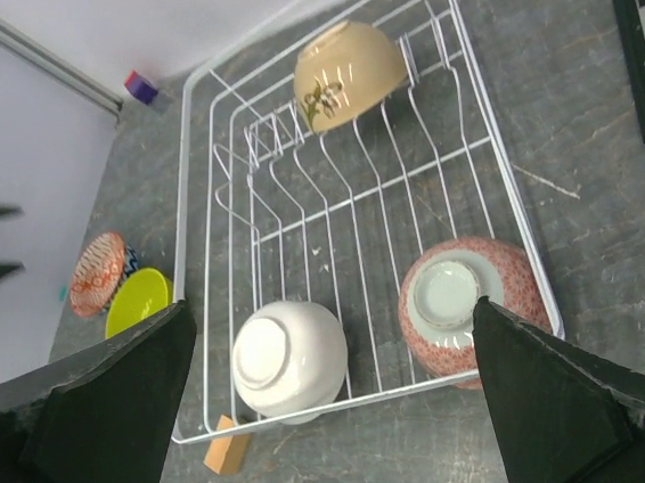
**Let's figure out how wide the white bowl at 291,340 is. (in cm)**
9.9

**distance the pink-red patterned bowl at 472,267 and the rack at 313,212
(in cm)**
24.5

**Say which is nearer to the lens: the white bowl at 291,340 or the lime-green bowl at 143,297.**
white bowl

